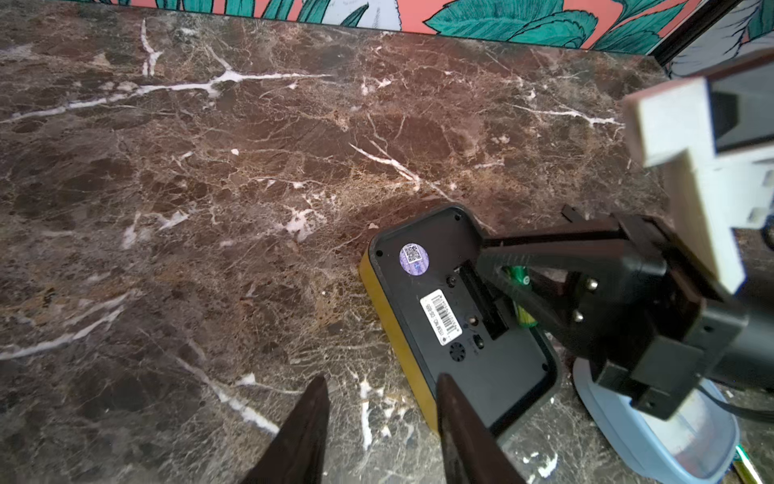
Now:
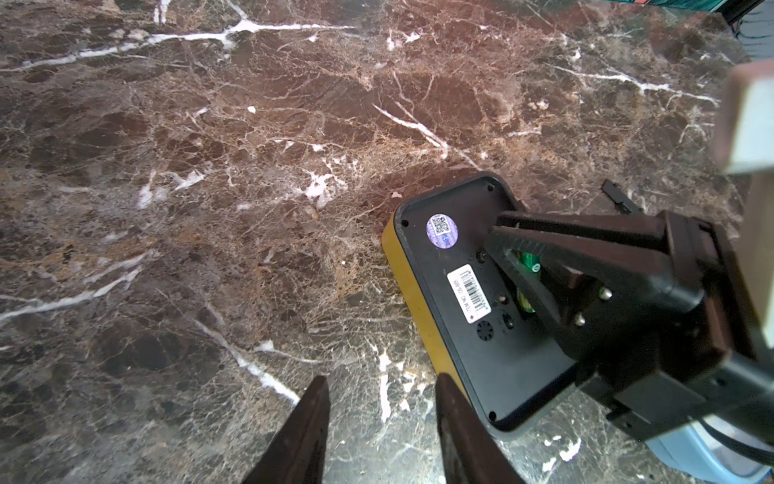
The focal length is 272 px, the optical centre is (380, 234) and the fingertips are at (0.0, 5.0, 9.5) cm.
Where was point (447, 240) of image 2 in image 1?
[419, 267]
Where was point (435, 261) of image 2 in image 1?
[409, 288]
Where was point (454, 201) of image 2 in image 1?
[424, 231]
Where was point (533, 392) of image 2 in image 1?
[507, 408]
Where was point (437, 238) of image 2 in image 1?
[410, 266]
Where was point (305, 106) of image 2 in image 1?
[286, 147]
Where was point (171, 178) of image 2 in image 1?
[156, 219]
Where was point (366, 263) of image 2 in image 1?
[345, 292]
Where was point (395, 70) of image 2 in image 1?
[369, 112]
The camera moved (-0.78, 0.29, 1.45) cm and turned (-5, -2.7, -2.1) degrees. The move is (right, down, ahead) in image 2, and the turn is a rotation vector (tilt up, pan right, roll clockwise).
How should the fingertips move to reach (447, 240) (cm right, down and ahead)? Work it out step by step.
In image 1: (419, 267)
Lens distortion: small
With the camera's turn undone = (419, 267) rotated by (5, 2.7, 2.1) degrees = (431, 245)
Parallax in x = 431 - 447 = -16 px
Pixels from centre = 431 - 380 = 51 px
Depth = (focal length * move right - pixels from centre * move ahead) / parallax = (272 * (-0.78) - 51 * 1.45) / (-16) = (-212.16 - 73.95) / (-16) = -286.11 / (-16) = 17.9 cm
Right of the camera = (x - centre x) * depth / focal length = (447 - 380) * 17.9 / 272 = 4.4 cm
Down from the camera = (y - centre y) * depth / focal length = (240 - 234) * 17.9 / 272 = 0.4 cm
Offset = (right, down, depth) - fingertips = (4.4, 0.4, 17.9) - (0.0, 5.0, 9.5) = (4.4, -4.6, 8.4) cm
Between the fingers? no
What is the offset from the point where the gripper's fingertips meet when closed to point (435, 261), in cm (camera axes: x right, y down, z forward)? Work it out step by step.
In image 1: (409, 288)
Lens distortion: small
With the camera's turn undone = (409, 288) rotated by (5, 2.7, 2.1) degrees = (420, 265)
Parallax in x = 420 - 435 = -15 px
Pixels from centre = 420 - 380 = 40 px
Depth = (focal length * move right - pixels from centre * move ahead) / parallax = (272 * (-0.78) - 40 * 1.45) / (-15) = (-212.16 - 58) / (-15) = -270.16 / (-15) = 18.0 cm
Right of the camera: about 3.7 cm
Down from the camera: about 1.6 cm
Offset = (right, down, depth) - fingertips = (3.7, 1.6, 18.0) - (0.0, 5.0, 9.5) = (3.7, -3.4, 8.5) cm
Between the fingers? no
